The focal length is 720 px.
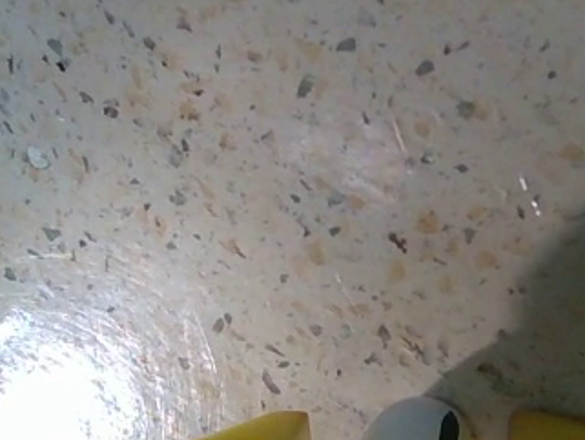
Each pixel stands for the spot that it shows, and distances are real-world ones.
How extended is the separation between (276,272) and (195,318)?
0.065 ft

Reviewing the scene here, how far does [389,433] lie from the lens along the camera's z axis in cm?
9.2

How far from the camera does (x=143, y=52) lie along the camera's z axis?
100mm

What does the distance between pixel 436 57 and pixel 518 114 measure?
0.036 ft

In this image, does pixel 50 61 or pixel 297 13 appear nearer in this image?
pixel 297 13

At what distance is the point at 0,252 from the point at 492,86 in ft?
0.32

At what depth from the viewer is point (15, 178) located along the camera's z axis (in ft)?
0.41

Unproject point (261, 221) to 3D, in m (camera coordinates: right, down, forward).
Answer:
(-0.004, 0.000, 0.100)

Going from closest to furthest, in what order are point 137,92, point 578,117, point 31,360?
point 578,117, point 137,92, point 31,360

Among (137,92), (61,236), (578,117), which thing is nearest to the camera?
(578,117)

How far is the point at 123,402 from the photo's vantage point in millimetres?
135

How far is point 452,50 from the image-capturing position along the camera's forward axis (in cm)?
7.5

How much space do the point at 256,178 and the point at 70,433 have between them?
0.08m

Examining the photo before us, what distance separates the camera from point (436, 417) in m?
0.09

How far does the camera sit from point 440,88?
77mm

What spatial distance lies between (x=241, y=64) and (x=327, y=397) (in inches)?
1.93

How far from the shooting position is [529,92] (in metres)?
0.07

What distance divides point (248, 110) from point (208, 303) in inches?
1.31

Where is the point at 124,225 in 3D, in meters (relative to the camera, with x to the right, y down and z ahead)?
(-0.025, 0.001, 0.115)

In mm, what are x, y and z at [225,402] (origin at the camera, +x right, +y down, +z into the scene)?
(-10, 29, 119)

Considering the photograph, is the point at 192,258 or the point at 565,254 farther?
the point at 192,258

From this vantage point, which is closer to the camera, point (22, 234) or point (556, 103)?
point (556, 103)

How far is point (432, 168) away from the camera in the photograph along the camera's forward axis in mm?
82
